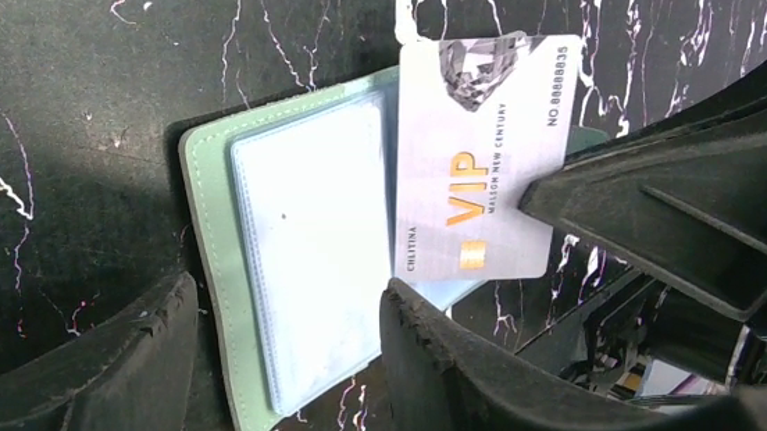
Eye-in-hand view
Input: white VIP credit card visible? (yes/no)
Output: Yes
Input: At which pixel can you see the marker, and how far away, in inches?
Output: No marker visible
